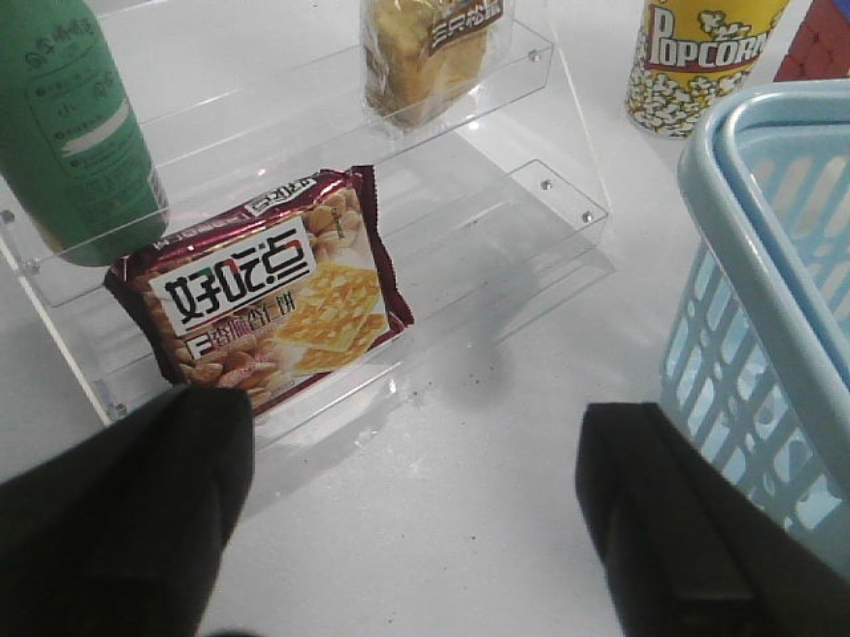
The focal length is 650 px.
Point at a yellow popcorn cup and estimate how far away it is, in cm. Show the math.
Position in the image: (697, 52)
Opposite edges: (636, 49), (748, 73)
Size in pixels = √((748 - 636)² + (73 - 49)²) = 115 px
Actual size ≈ 8.9 cm
Depth = focal length × actual size / size in pixels = 650 × 8.9 / 115 = 50.3 cm
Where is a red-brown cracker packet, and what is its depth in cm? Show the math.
Position in the image: (263, 297)
Opposite edges: (154, 350), (384, 249)
Size in pixels = √((384 - 154)² + (350 - 249)²) = 251 px
Actual size ≈ 13.6 cm
Depth = focal length × actual size / size in pixels = 650 × 13.6 / 251 = 35.2 cm
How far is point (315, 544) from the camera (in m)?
0.354
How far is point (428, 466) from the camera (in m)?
0.383
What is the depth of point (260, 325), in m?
0.350
